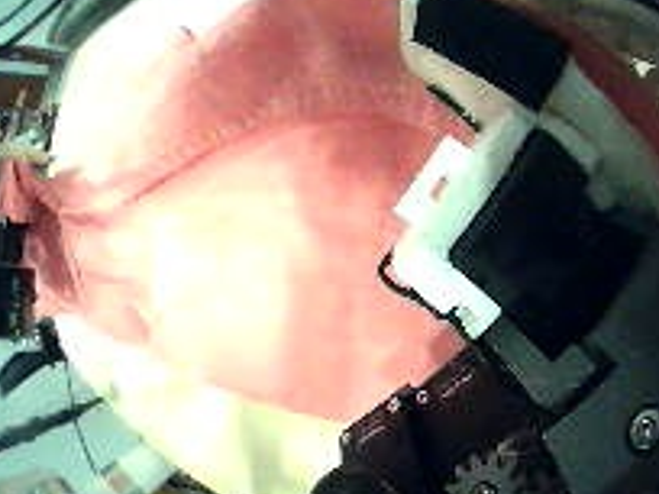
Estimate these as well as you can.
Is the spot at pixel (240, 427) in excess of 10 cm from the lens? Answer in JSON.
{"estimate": true}

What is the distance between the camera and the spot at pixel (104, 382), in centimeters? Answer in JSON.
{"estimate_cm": 29.8}

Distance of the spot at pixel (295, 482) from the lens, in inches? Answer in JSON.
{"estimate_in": 7.5}

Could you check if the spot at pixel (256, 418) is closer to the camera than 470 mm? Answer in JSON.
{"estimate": true}

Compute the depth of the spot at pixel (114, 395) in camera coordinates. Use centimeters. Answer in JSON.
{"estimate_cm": 29.3}

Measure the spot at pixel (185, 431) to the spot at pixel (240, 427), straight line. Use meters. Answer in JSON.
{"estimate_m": 0.119}

